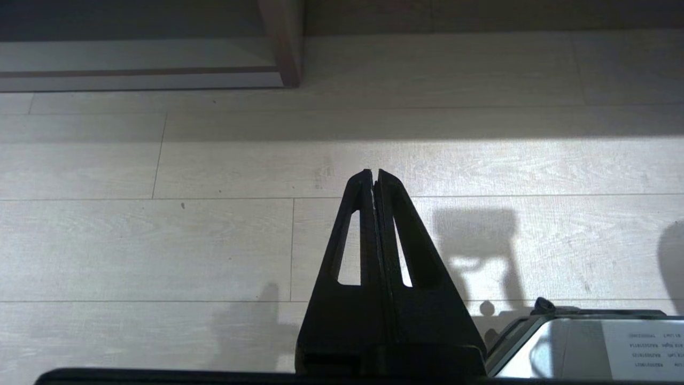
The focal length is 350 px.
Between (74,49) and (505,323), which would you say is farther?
(74,49)

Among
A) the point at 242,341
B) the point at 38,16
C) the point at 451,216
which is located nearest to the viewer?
the point at 242,341

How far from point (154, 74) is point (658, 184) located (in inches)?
40.62

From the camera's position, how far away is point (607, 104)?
729 millimetres

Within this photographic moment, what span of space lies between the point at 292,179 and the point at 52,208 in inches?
19.27

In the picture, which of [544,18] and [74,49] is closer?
[74,49]

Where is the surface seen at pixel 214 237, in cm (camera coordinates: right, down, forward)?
(-25.1, 8.1, 67.0)

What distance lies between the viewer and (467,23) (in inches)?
31.10

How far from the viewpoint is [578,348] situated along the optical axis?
376 millimetres

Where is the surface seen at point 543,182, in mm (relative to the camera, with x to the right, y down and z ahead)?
(397, -26, 687)

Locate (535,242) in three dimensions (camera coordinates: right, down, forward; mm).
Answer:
(362, 89, 655)

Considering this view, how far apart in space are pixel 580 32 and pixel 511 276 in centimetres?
57.9

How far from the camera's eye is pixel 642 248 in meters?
0.647

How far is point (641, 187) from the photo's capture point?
67.9cm

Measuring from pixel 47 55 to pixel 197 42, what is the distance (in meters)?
0.310

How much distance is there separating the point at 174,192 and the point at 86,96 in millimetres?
320

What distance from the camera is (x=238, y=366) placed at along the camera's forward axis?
0.600 meters

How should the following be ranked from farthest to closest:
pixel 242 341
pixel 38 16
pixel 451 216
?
pixel 38 16 → pixel 451 216 → pixel 242 341

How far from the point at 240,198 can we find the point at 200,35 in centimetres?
34.6

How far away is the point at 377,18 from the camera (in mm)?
800

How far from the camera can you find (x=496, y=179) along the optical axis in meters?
0.691

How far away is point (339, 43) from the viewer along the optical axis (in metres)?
0.786
